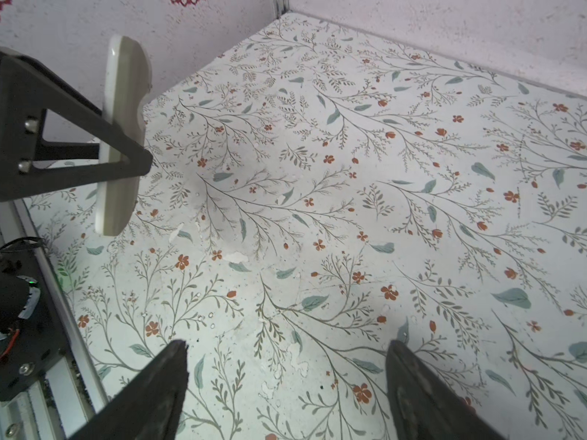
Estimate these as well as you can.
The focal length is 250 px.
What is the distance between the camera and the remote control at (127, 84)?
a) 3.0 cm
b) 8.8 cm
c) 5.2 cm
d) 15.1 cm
d
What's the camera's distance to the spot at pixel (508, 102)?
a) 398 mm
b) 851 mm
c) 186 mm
a
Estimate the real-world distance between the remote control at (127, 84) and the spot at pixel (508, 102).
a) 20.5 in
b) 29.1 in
a
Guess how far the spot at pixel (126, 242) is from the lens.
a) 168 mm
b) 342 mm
b
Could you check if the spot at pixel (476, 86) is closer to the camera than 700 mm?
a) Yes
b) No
a
